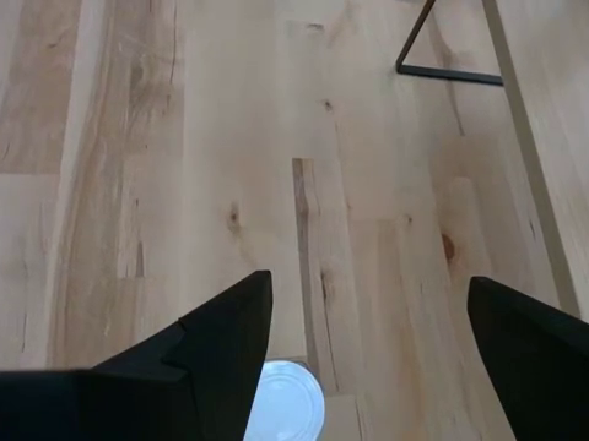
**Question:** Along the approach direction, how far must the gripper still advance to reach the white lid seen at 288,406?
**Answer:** Around 4.8 centimeters to go.

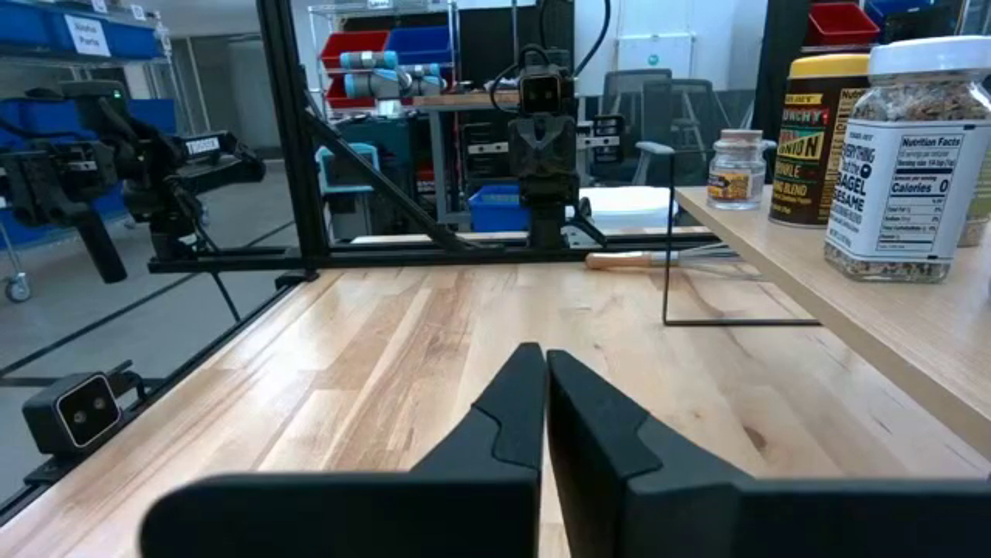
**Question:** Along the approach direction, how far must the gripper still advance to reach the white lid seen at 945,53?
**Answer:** Around 13.1 centimeters to go.

